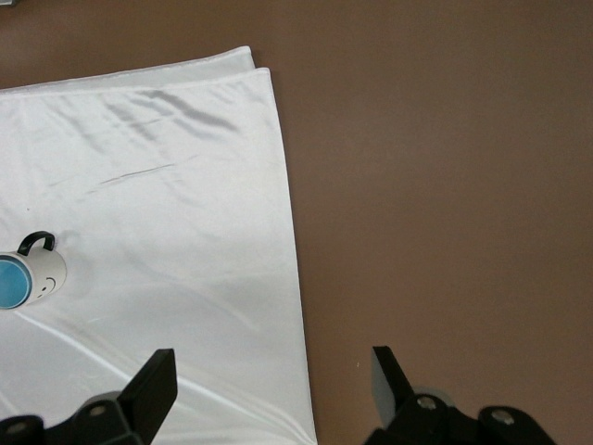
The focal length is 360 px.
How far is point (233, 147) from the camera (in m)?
0.607
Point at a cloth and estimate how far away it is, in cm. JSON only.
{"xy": [153, 173], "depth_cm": 61.5}
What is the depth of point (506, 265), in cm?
62.0
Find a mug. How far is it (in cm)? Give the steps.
Position in the image: (31, 271)
Opposite edges: (17, 249), (38, 299)
Size in pixels = sqrt((38 - 17)^2 + (299 - 249)^2) = 54 px
Real size ≈ 8.5 cm
Distance from the camera = focal length * real size / size in pixels = 360 * 8.5 / 54 = 56.7 cm
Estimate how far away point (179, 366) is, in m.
0.652
